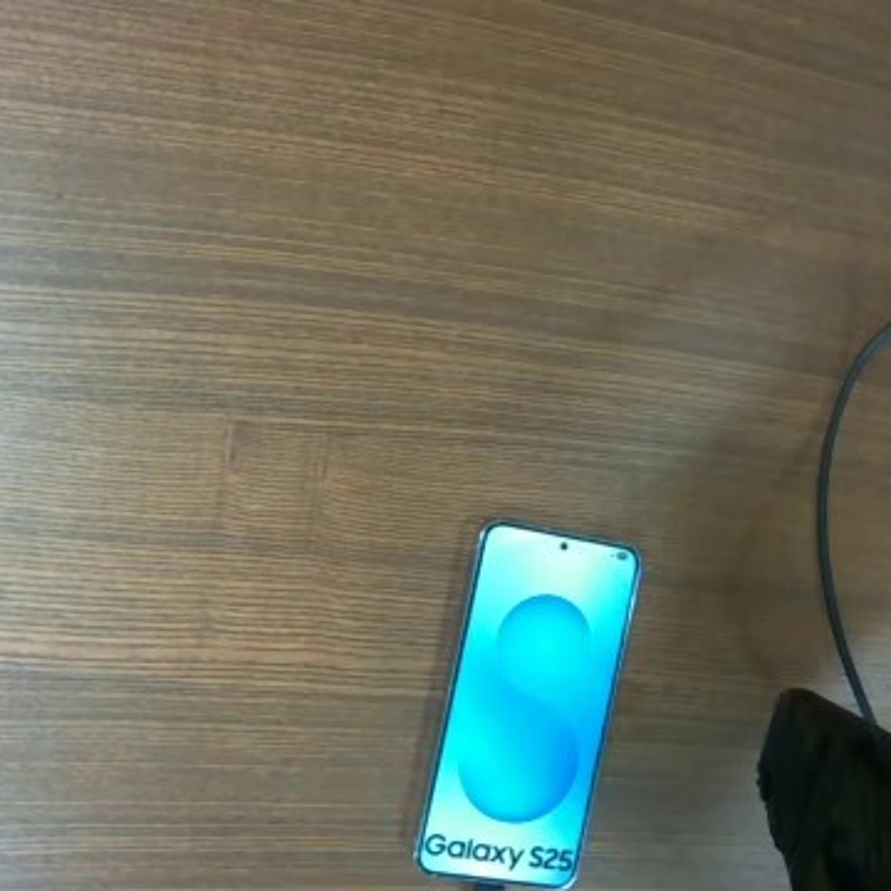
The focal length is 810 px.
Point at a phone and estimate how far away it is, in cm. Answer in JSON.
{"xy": [550, 602], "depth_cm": 32.7}
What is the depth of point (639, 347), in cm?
34.3
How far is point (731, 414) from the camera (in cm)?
35.2
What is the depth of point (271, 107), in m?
0.313
